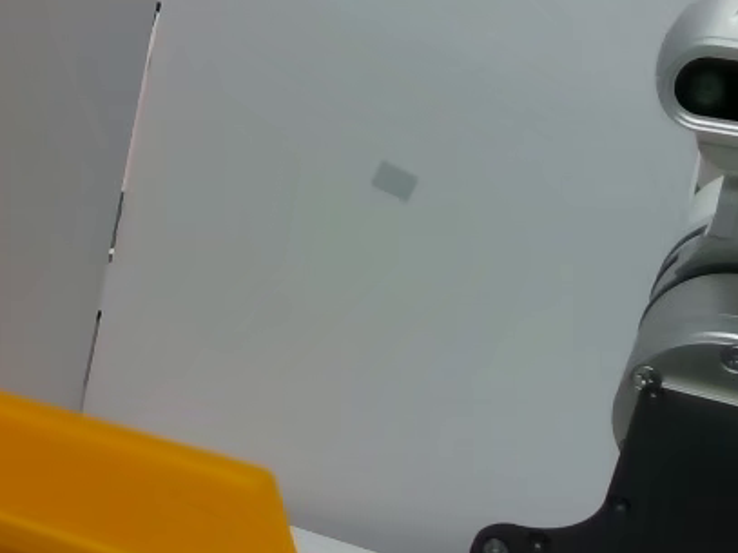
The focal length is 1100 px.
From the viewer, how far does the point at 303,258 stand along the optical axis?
2.638ft

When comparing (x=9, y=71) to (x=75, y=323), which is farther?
(x=75, y=323)

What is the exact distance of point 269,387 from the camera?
2.685ft

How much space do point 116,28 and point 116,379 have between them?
0.859 ft

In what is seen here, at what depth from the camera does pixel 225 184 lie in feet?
2.634

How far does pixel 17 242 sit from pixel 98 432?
0.186 m

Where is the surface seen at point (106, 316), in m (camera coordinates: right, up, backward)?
(-0.197, -0.030, -0.822)

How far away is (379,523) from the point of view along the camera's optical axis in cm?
82.3

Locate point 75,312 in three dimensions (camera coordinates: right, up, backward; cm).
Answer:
(-21.1, -2.6, -78.8)

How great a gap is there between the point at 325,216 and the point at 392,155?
0.066m

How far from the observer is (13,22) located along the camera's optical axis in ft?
2.068

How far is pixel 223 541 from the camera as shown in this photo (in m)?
0.547

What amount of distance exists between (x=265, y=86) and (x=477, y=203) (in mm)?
175

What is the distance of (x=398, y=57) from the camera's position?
78.0 centimetres

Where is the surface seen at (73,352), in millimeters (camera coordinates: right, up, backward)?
(-215, -56, -801)

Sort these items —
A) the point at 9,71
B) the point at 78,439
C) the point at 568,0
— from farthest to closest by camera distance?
the point at 568,0, the point at 9,71, the point at 78,439

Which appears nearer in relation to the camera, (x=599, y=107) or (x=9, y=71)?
(x=9, y=71)

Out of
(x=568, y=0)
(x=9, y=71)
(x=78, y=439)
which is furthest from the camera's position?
(x=568, y=0)

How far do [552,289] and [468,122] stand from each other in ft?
0.435

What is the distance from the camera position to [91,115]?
0.742 meters

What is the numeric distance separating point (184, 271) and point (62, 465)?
0.272 m

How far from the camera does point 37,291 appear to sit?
729mm
